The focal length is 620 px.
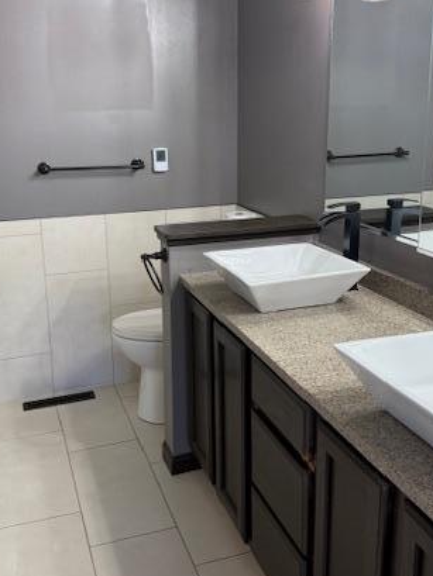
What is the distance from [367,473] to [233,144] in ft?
7.56

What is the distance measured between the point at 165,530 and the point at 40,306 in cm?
137

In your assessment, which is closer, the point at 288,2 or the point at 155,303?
the point at 288,2

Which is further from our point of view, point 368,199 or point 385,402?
point 368,199

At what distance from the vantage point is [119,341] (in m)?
2.87

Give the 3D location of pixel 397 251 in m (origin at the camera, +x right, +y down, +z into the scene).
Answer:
(0.61, -0.13, 2.12)

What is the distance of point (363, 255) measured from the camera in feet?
7.60

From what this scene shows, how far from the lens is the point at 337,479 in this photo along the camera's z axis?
1401 mm

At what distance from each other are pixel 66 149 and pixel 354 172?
1.42m

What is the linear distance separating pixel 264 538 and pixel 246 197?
1825 mm

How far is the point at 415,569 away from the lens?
1145 mm

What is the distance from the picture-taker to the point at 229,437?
209cm

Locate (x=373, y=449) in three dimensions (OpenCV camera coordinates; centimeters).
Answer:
(31, 32, 124)

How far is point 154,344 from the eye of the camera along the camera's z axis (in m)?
2.82

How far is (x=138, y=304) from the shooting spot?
3314 millimetres

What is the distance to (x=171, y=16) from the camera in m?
2.99

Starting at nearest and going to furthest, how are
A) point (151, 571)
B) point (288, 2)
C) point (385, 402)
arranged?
point (385, 402)
point (151, 571)
point (288, 2)

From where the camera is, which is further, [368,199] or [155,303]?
[155,303]

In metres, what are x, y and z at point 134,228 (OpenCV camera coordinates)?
(-0.42, -0.31, 3.20)

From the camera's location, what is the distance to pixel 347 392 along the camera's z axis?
1.46 meters

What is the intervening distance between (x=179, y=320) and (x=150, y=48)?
1.44 m

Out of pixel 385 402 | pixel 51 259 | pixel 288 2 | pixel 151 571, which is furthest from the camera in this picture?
pixel 51 259

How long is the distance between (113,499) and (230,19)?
2.32 metres
